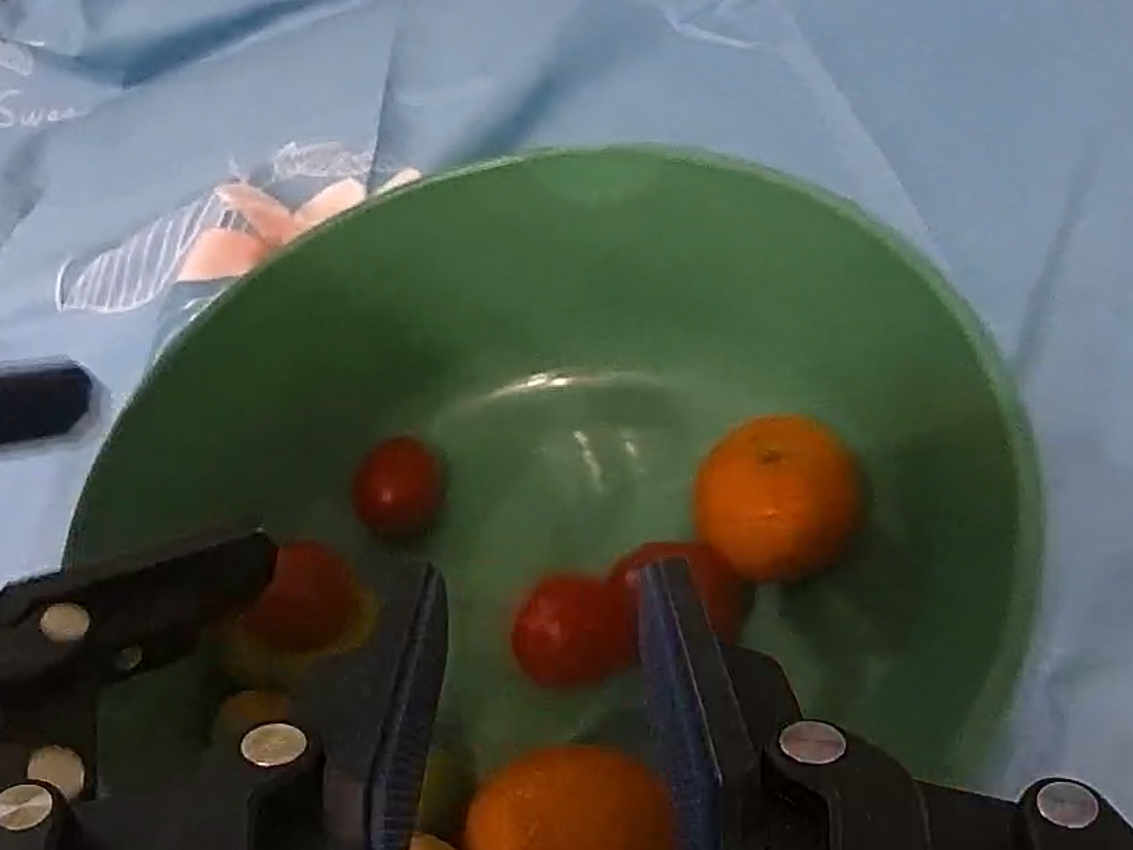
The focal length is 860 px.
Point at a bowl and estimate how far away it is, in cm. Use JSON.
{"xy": [558, 315], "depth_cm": 24.6}
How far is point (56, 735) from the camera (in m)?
0.09
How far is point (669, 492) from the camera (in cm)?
23.1
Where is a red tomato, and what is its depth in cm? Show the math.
Position in the image: (397, 485)
Edges: (397, 436), (397, 539)
Apparent size = 539 - 436 = 103 px
Physical size ≈ 3.0 cm
Distance from the camera = focal length * physical size / apparent size = 860 * 3.0 / 103 = 25.0 cm
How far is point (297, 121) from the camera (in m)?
0.42
